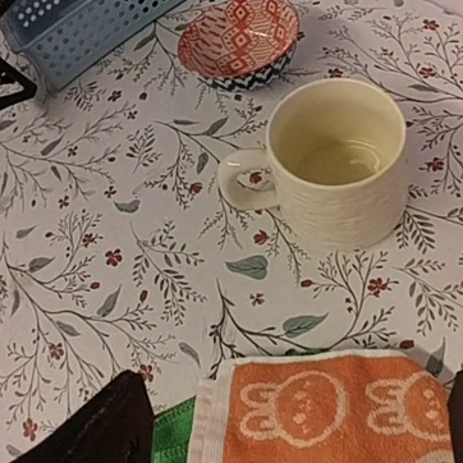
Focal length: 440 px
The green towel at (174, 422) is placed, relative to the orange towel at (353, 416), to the left in this shot.
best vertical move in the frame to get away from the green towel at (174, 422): up
